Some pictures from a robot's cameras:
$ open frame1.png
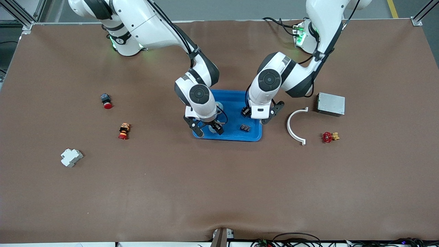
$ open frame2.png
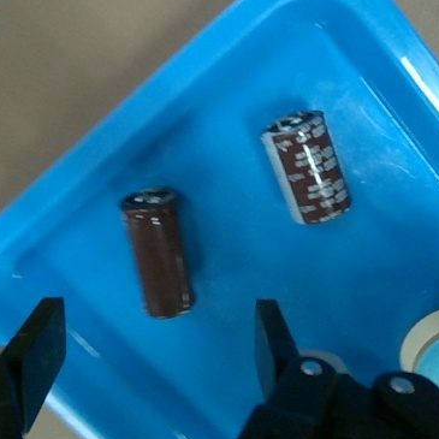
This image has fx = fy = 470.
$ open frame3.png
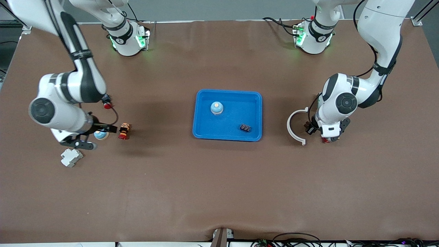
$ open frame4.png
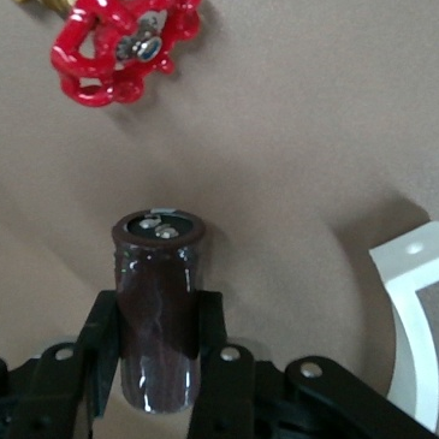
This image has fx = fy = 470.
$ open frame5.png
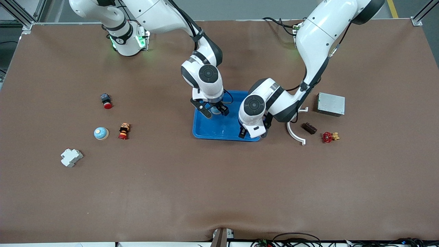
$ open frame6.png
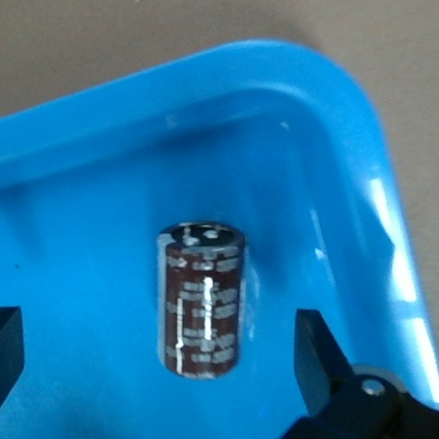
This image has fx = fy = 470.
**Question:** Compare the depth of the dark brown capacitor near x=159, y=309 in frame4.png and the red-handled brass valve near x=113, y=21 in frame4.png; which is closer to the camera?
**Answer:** The red-handled brass valve

